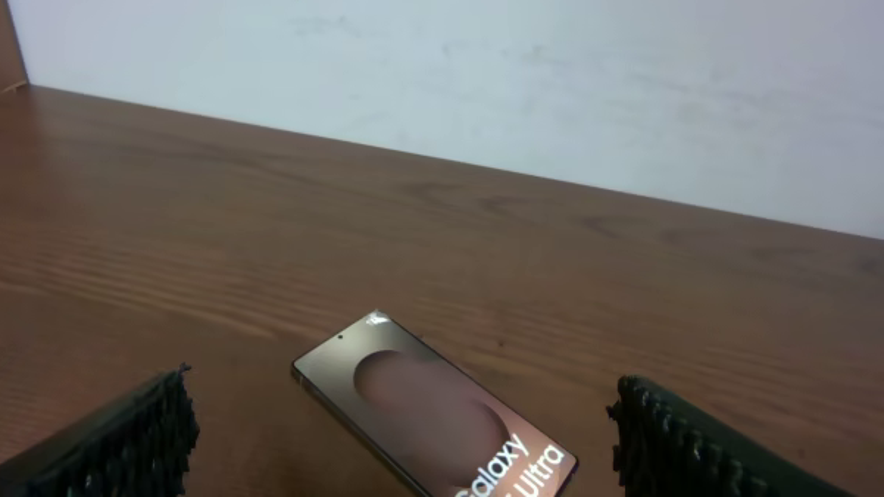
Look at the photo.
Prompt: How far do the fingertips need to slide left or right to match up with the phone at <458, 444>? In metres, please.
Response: right by 0.024 m

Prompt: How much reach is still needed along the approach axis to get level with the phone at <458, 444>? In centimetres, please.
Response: ~12.2 cm

